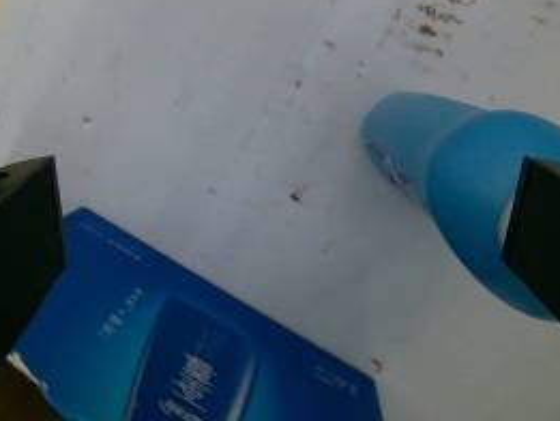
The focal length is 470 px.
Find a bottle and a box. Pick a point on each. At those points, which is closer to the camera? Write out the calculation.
Bottle: pixel (458, 187), depth ≈ 14.5 cm
Box: pixel (183, 357), depth ≈ 24.3 cm
Compare the depths: 14.5 < 24.3
Closer: bottle
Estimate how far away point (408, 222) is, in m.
0.313
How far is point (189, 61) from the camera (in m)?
0.314
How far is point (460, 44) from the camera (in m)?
0.290
